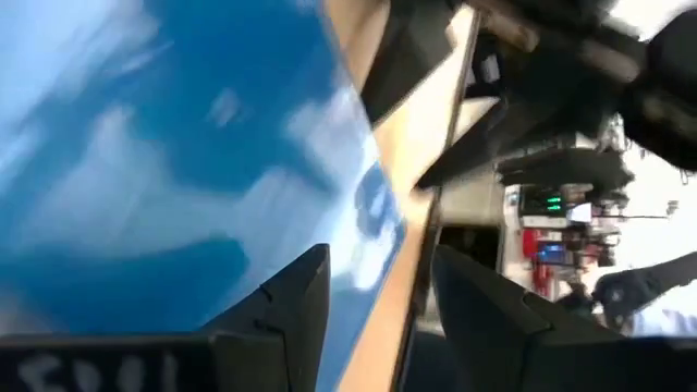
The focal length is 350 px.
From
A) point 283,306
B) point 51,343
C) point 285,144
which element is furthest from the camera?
point 285,144

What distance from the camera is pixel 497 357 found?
0.069 metres

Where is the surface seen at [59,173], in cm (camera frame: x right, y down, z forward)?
(-7.3, -0.6, 8.7)

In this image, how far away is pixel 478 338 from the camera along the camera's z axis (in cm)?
7.6

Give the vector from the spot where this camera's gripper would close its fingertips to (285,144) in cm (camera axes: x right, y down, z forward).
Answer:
(-3.8, -4.3, 4.0)

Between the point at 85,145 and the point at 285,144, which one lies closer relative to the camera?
the point at 85,145

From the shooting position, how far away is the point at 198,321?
0.396 feet

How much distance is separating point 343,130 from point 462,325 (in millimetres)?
119

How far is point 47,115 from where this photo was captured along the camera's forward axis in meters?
0.084

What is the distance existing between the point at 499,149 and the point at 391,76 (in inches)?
2.12

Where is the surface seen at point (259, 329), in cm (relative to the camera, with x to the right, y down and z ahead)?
(-1.5, 2.2, 5.8)

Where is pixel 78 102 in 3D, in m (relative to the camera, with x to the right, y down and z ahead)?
(-0.070, -0.025, 0.090)

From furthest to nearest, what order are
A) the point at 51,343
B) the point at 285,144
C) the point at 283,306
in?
the point at 285,144, the point at 283,306, the point at 51,343

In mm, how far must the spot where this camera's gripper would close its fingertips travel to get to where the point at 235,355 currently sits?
75

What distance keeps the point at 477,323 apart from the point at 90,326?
0.098 metres

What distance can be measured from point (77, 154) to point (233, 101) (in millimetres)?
52

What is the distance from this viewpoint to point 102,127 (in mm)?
94

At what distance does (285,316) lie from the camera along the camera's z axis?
63mm

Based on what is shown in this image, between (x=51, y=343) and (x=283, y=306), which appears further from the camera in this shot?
(x=283, y=306)

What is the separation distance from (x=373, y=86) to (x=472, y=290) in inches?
4.06

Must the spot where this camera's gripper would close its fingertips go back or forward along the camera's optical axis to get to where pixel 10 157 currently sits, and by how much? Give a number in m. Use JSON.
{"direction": "back", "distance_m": 0.030}

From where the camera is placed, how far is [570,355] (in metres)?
0.050

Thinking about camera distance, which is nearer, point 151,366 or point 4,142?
point 151,366

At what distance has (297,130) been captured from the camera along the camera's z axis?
6.08 inches

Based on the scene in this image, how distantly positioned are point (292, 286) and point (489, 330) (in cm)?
4.2

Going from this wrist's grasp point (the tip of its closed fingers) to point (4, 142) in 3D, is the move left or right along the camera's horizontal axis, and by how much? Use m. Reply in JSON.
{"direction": "left", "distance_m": 0.088}

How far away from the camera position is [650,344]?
38 millimetres
